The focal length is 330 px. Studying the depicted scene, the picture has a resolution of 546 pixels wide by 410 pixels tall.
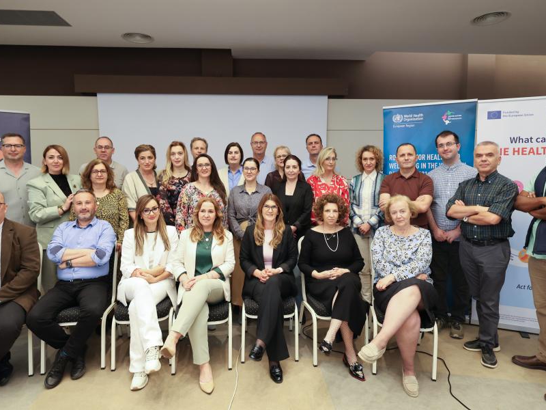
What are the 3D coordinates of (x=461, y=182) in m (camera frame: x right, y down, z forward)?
(1.73, -0.21, 3.09)

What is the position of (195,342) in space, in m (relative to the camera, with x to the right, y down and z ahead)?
(-0.59, 1.03, 2.50)

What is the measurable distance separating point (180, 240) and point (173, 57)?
4.18 metres

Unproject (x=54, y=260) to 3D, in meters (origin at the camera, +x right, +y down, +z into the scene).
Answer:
(-1.78, 0.45, 2.67)

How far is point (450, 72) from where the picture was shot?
20.9ft

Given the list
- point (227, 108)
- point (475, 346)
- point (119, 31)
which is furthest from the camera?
point (227, 108)

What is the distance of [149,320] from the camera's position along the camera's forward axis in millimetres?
2455

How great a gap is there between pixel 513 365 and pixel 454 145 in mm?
1991

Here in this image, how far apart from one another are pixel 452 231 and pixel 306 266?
1484mm

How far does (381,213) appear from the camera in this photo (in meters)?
3.37

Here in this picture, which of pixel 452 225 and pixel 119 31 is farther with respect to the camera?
pixel 119 31

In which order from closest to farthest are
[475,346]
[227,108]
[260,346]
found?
[260,346] → [475,346] → [227,108]

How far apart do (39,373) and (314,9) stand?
4530 millimetres

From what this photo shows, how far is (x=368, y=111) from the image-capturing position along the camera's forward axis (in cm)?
558

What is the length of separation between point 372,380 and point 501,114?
287cm

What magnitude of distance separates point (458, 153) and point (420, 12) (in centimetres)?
186

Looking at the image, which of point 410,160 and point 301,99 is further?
point 301,99

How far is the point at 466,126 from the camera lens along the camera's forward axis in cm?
359

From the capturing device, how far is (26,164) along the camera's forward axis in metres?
3.36

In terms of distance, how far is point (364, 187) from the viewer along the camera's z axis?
11.5 feet

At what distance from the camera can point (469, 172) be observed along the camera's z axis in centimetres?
326

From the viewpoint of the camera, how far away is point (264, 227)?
3036mm

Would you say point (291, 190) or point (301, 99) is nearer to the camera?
point (291, 190)
